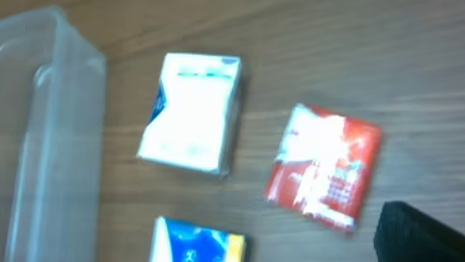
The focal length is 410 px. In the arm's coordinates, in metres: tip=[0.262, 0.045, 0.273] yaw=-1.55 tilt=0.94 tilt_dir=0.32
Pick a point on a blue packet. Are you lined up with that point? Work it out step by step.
Blue packet: at (197, 256)
Where the gripper would land if it went straight down: (309, 259)
Error right in the image ≈ -0.088 m
Error up in the image ≈ 0.003 m
Image right, in the arm's axes = (cos(yaw), sin(yaw)) = (cos(-1.55), sin(-1.55)) = (0.021, -1.000)
Image up, in the arm's axes = (-sin(yaw), cos(yaw)) = (1.000, 0.021)
Move = error right × image right + error up × image up = -0.088 × (0.021, -1.000) + 0.003 × (1.000, 0.021) = (0.001, 0.088) m
Target = tip + move = (0.262, 0.045) + (0.001, 0.088) = (0.263, 0.133) m
Distance to move = √(0.001² + 0.088²) = 0.088 m
Lined up (within 0.02 m)? 0.088 ≥ 0.02, so no
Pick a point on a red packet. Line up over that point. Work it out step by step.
Red packet: at (324, 160)
Where the gripper would land if it went straight down: (309, 259)
Error right in the image ≈ 0.025 m
Error up in the image ≈ 0.074 m
Image right, in the arm's axes = (cos(yaw), sin(yaw)) = (cos(-1.55), sin(-1.55)) = (0.021, -1.000)
Image up, in the arm's axes = (-sin(yaw), cos(yaw)) = (1.000, 0.021)
Move = error right × image right + error up × image up = 0.025 × (0.021, -1.000) + 0.074 × (1.000, 0.021) = (0.075, -0.023) m
Target = tip + move = (0.262, 0.045) + (0.075, -0.023) = (0.337, 0.022) m
Distance to move = √(0.075² + (-0.023)²) = 0.078 m
Already lined up (within 0.02 m)? 0.078 ≥ 0.02, so no
